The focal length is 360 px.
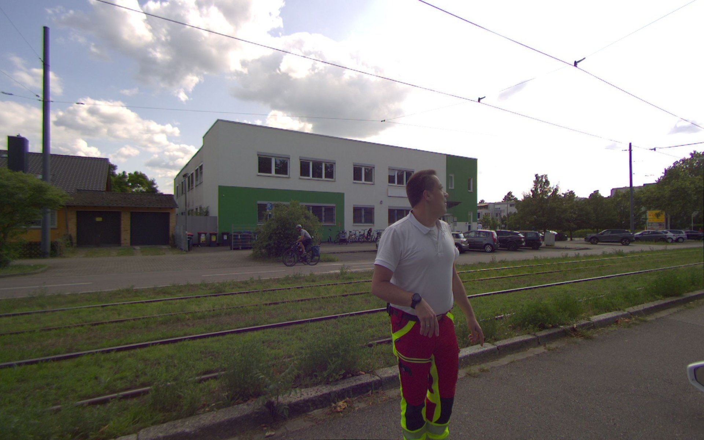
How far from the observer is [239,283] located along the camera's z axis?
8.84 metres

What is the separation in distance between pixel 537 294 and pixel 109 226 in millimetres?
25854

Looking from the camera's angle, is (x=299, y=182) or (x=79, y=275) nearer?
(x=79, y=275)

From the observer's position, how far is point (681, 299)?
7.19m

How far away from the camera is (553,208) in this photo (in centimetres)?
4204

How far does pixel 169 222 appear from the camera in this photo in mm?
25618

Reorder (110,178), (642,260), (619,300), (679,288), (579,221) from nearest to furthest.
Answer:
(619,300) → (679,288) → (642,260) → (110,178) → (579,221)

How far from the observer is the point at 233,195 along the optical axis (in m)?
27.8

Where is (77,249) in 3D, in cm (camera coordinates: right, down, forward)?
(-1585, 148, 2069)

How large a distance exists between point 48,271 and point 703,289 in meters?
19.2

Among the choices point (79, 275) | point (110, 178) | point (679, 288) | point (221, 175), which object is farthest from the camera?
point (110, 178)

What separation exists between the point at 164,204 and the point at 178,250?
581cm

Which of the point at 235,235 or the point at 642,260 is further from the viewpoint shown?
the point at 235,235

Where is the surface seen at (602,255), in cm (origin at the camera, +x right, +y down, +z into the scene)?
(1160, 147, 1692)

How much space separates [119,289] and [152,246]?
16.7 m

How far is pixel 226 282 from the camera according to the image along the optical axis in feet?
29.2

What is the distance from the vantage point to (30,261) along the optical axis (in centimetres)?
1551

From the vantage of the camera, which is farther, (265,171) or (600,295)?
(265,171)

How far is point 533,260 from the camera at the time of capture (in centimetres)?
1454

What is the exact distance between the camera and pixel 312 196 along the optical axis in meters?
31.5

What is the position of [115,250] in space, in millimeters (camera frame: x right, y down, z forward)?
(-13679, 1519, 20650)

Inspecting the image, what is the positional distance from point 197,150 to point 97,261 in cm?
2019

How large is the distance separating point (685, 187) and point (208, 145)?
5399 cm
